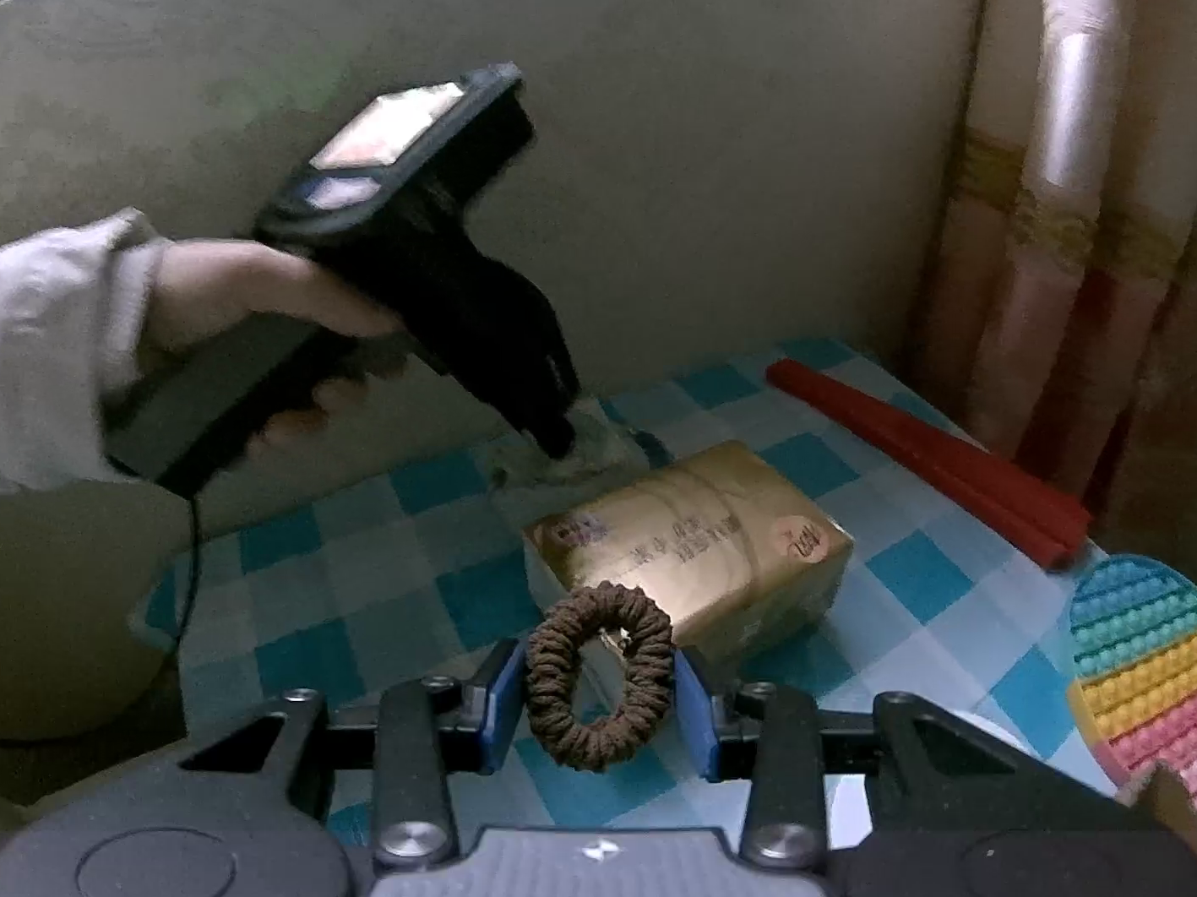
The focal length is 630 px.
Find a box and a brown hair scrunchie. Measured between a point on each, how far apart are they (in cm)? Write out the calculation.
Box: pixel (742, 559), depth ≈ 27.2 cm
Brown hair scrunchie: pixel (606, 742), depth ≈ 12.9 cm
Gap across the image ≈ 6.7 cm
Depth gap = 27.2 - 12.9 = 14.3 cm
Straight-line distance = √(gap across the image² + depth gap²) = √(6.7² + 14.3²) = 15.8 cm
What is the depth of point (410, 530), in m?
0.367
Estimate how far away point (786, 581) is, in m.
0.268
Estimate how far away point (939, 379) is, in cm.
58.3
